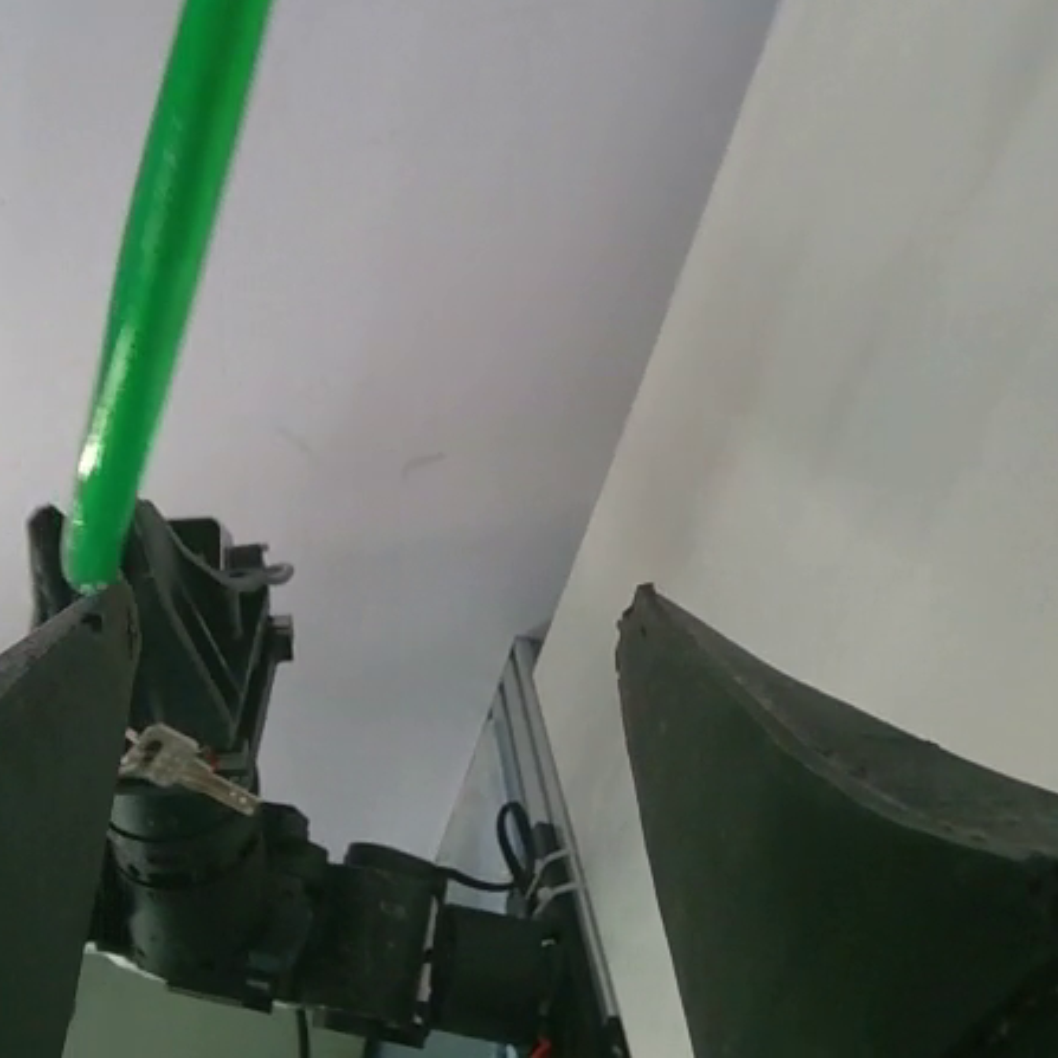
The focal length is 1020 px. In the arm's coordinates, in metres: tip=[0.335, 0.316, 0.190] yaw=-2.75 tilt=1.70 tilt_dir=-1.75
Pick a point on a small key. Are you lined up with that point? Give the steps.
Small key: pixel (162, 760)
Spot straight below the gripper: right of the picture
Gap right in the picture ≈ -0.126 m
Gap up in the picture ≈ 0.138 m
Picture right, in the arm's axes = (cos(yaw), sin(yaw)) = (cos(-2.75), sin(-2.75)) = (-0.924, -0.382)
Picture up, in the arm's axes = (-sin(yaw), cos(yaw)) = (0.382, -0.924)
Move = gap right * picture right + gap up * picture up = -0.126 * (-0.924, -0.382) + 0.138 * (0.382, -0.924) = (0.169, -0.079) m
Goal = tip + move = (0.335, 0.316) + (0.169, -0.079) = (0.504, 0.237) m
Length of the move = sqrt(0.169^2 + (-0.079)^2) = 0.187 m
Lined up (within 0.02 m)? 0.187 >= 0.02, so no
